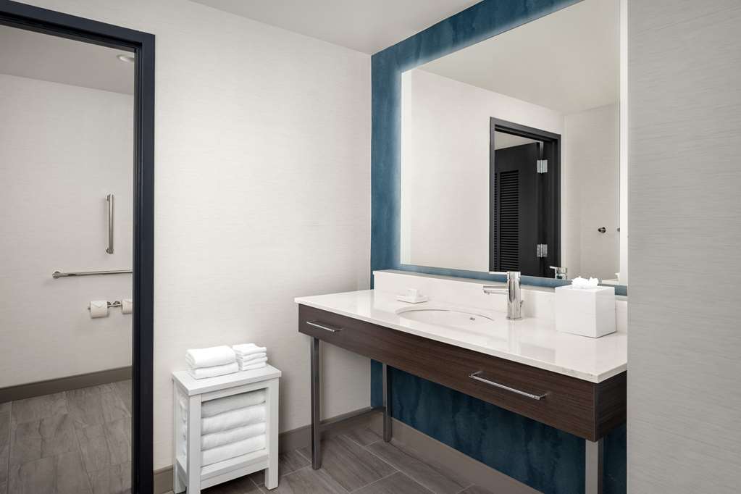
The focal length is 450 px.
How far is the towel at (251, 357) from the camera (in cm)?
221.8
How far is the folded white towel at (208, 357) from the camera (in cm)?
211.9
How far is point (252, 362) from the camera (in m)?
2.209
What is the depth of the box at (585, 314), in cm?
163.8
